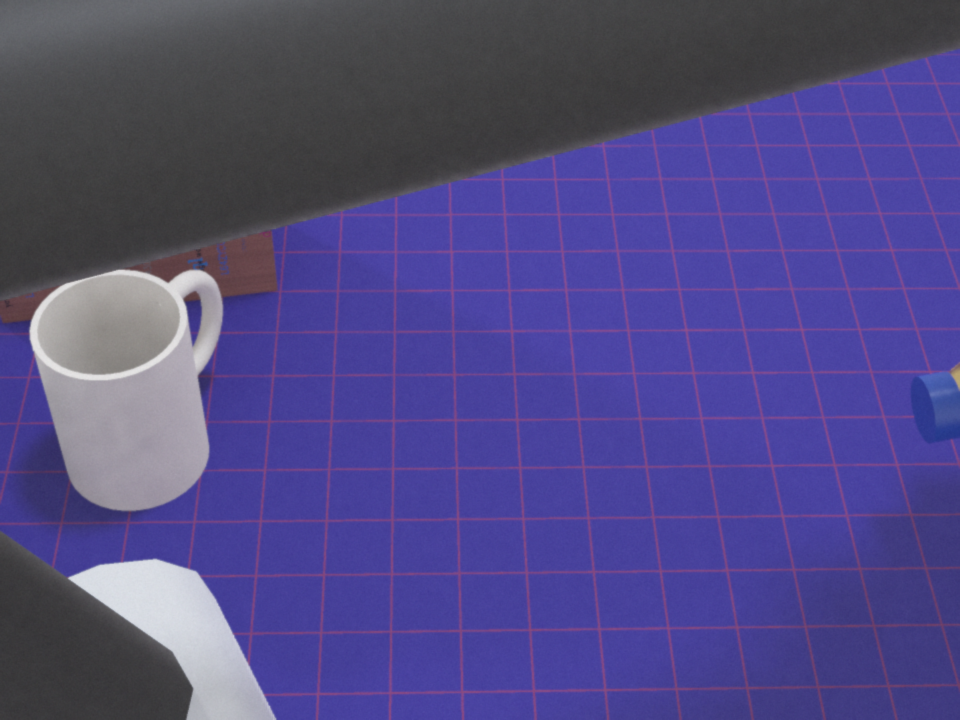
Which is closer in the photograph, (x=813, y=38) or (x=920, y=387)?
(x=813, y=38)

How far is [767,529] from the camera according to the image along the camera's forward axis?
72.1 centimetres

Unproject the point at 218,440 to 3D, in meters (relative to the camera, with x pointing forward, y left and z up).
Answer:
(0.751, 0.129, -0.040)

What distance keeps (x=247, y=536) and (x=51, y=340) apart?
128 millimetres

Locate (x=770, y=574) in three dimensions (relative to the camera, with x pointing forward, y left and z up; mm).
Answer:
(703, -135, -99)

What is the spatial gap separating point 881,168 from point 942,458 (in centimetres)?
22.4

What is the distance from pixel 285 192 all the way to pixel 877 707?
43.9 centimetres

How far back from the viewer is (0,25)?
0.939 feet

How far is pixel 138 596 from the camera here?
0.505 metres

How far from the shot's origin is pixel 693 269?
84.3 centimetres

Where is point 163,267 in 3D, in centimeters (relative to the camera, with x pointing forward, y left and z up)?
(79.5, 16.6, 4.8)

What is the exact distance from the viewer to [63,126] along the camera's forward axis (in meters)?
0.288

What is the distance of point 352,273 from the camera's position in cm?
83.5

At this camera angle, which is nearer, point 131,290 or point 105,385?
point 105,385

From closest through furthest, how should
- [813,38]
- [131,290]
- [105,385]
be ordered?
[813,38] < [105,385] < [131,290]

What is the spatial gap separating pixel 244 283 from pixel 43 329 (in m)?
0.151

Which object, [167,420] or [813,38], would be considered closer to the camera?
[813,38]

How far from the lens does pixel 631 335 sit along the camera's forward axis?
80.7 centimetres

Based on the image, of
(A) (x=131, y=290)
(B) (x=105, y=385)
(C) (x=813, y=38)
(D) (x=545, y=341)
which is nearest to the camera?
(C) (x=813, y=38)

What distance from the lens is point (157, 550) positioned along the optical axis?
70.5cm

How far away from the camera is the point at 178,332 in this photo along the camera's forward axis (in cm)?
67.4

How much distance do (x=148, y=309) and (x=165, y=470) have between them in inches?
2.99

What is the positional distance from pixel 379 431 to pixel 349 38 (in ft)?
1.504
